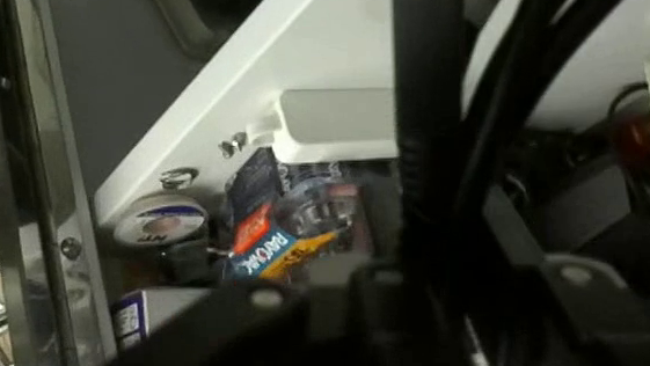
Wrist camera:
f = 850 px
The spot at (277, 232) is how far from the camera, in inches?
The spot at (277, 232) is at a depth of 14.8 inches.

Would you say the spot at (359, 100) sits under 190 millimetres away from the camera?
No.

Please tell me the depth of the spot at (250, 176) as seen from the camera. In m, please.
Along the camera's viewing axis, the spot at (250, 176) is 0.396 metres out.

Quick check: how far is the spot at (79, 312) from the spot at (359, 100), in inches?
The spot at (79, 312) and the spot at (359, 100) are 6.8 inches apart.

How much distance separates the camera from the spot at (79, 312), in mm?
In camera coordinates, the spot at (79, 312) has a depth of 411 millimetres.

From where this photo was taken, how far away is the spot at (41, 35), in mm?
The spot at (41, 35) appears at a camera distance of 462 millimetres.

